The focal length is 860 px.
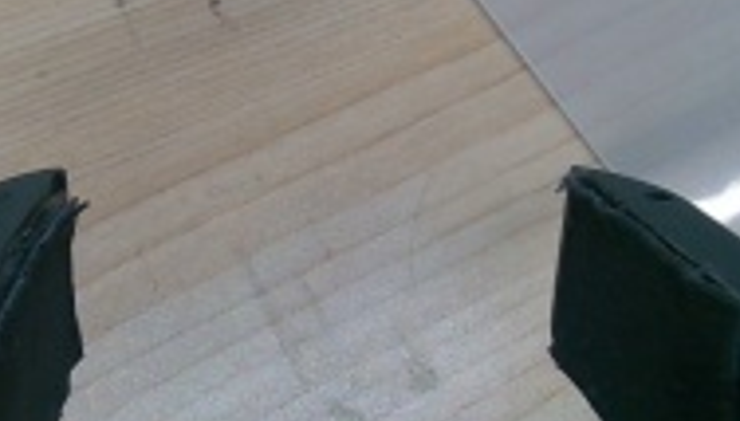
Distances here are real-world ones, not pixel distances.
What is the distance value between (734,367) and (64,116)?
150mm

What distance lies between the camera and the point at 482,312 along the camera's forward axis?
0.571 feet

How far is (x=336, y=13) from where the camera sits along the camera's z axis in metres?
0.204

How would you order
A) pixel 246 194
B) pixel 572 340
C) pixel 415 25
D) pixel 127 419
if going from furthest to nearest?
pixel 415 25 > pixel 246 194 > pixel 127 419 > pixel 572 340

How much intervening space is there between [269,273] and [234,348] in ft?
0.056

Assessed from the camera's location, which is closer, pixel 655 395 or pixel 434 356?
pixel 655 395

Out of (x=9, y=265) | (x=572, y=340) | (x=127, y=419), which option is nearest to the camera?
(x=9, y=265)

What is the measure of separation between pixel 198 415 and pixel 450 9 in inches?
4.39

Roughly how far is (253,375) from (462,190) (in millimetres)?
59

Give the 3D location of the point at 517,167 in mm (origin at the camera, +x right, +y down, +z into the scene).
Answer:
(30, -9, 190)

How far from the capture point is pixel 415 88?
0.196m

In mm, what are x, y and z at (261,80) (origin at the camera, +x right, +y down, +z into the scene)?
(-25, -30, 194)

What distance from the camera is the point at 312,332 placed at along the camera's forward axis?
168 mm

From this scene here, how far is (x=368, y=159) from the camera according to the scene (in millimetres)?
187

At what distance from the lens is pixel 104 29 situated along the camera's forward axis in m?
0.197

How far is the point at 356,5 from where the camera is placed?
206 mm

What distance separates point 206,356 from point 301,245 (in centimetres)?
3.0

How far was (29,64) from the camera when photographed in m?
0.190

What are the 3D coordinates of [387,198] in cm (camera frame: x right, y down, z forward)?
(0.3, -0.3, 18.3)

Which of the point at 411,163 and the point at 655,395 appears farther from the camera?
the point at 411,163

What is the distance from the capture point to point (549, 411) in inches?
6.56

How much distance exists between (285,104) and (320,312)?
50mm
